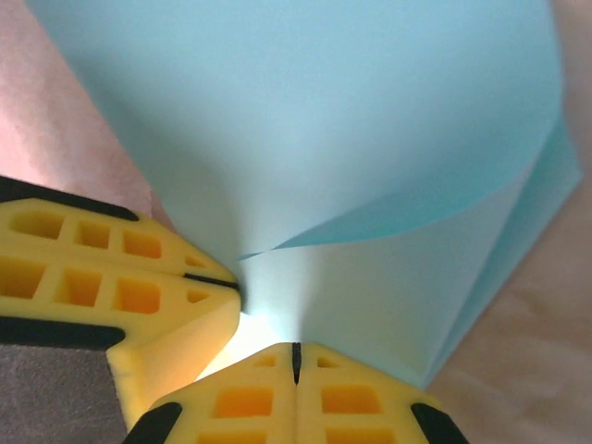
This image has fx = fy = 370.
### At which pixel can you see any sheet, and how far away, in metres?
column 324, row 120, 0.07 meters

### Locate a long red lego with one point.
I don't see the long red lego anywhere in the frame.

